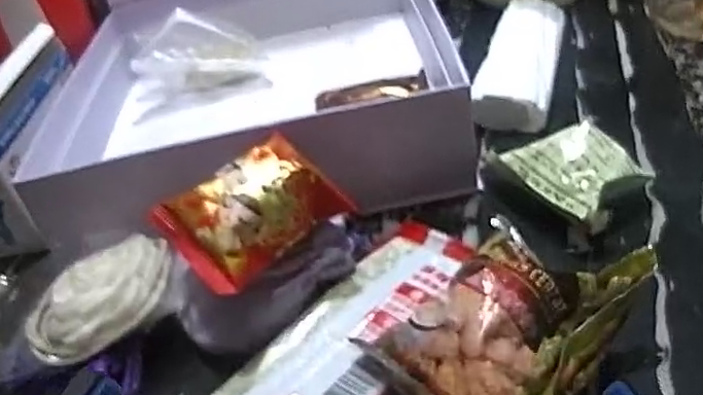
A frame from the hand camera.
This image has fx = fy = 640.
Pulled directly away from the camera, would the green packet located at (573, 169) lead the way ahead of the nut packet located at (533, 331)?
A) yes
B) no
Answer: A)
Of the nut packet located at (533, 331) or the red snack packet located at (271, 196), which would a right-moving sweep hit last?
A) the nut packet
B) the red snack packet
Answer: A)
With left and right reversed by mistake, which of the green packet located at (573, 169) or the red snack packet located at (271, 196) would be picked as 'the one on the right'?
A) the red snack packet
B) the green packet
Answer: A)
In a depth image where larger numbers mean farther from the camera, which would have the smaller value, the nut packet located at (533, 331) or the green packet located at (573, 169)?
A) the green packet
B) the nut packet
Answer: B)
